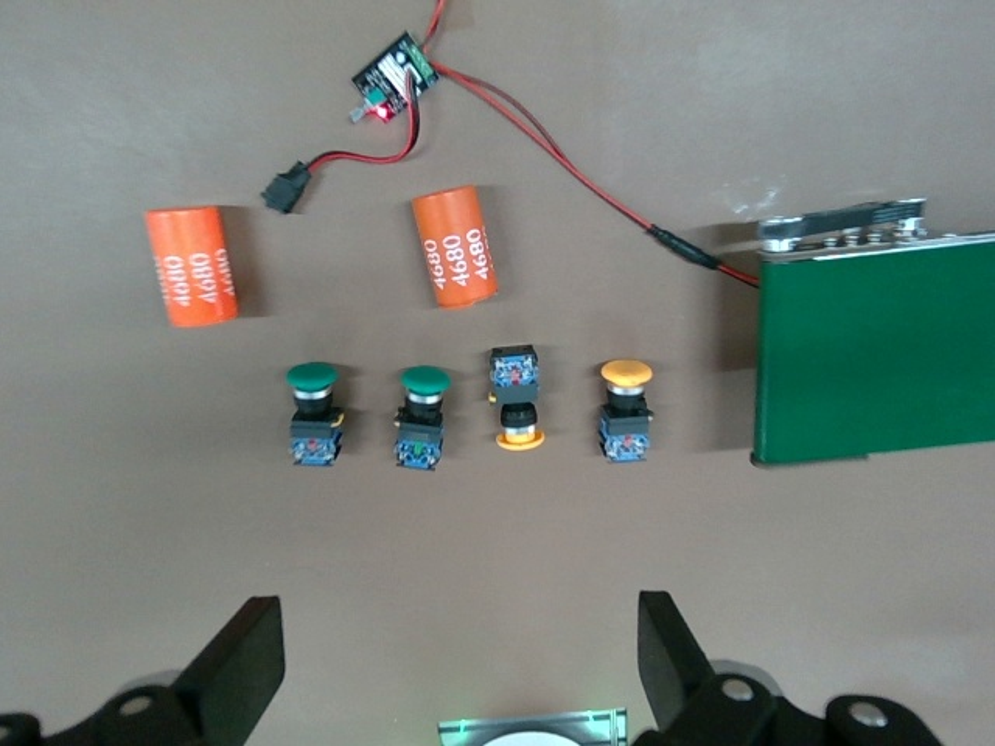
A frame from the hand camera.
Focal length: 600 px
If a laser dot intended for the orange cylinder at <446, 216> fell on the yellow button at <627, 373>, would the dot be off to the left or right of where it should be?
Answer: Right
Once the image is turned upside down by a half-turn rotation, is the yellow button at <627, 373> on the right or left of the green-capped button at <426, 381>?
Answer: Left
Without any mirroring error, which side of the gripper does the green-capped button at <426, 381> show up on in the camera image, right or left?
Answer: Left
